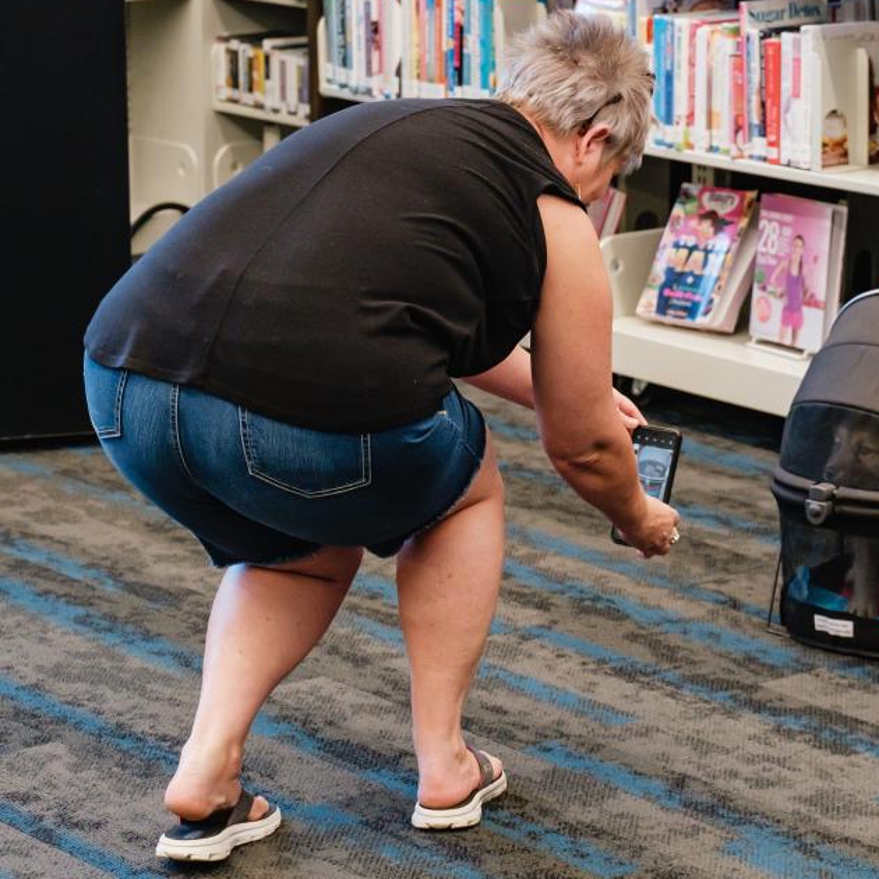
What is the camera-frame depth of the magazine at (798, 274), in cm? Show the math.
Opposite edges: (808, 198), (793, 350)
Real size parallel to the image plane ≈ 34.0 cm
Size in the image = √((808 - 793)² + (350 - 198)²) = 153 px
Focal length ≈ 3050 px
Distance = focal length · real size / size in the image = 3050 · 34.0 / 153 = 677.8 cm
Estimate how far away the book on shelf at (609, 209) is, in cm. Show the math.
Opposite edges: (609, 187), (609, 236)
Real size parallel to the image plane ≈ 12.1 cm
Size in the image = 236 - 187 = 49 px
Distance = focal length · real size / size in the image = 3050 · 12.1 / 49 = 753.2 cm
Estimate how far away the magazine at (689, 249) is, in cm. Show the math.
Opposite edges: (729, 188), (681, 327)
Real size parallel to the image plane ≈ 34.5 cm
Size in the image = √((729 - 681)² + (327 - 188)²) = 147 px
Distance = focal length · real size / size in the image = 3050 · 34.5 / 147 = 715.8 cm
